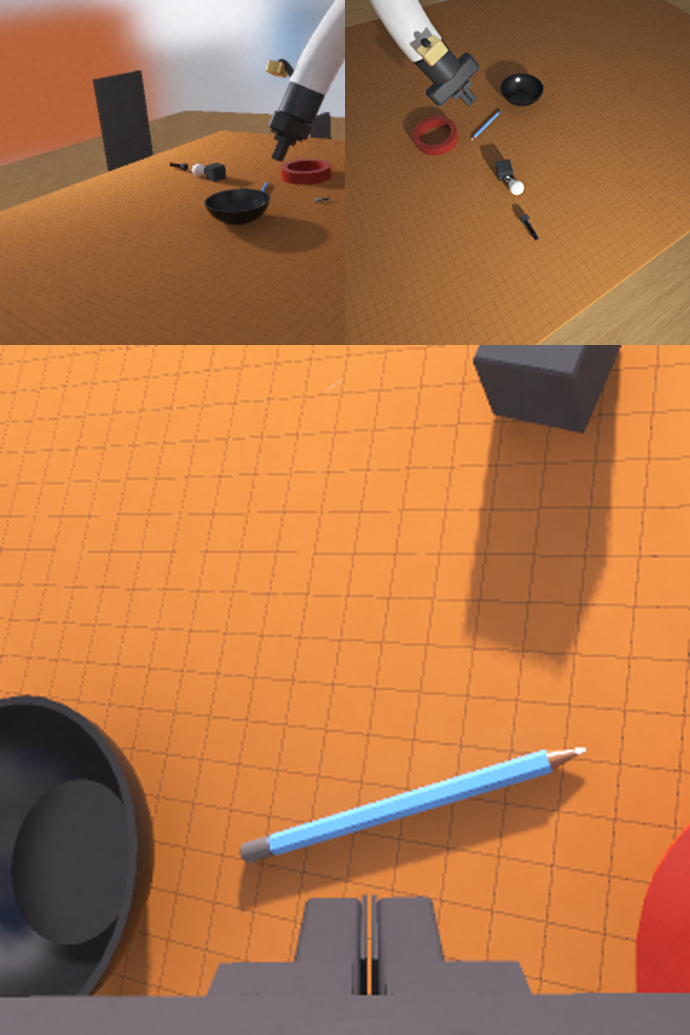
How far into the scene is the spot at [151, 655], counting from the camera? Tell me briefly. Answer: Maybe 281 millimetres.
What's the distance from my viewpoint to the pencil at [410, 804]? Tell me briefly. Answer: It's roughly 220 millimetres from the lens.
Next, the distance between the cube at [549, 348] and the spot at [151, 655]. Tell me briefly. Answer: My estimate is 179 millimetres.
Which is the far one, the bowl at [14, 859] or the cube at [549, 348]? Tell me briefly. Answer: The bowl is deeper.
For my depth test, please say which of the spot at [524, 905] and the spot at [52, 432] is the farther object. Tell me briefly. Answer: the spot at [52, 432]
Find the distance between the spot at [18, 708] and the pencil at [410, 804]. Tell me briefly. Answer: 144 millimetres or so.
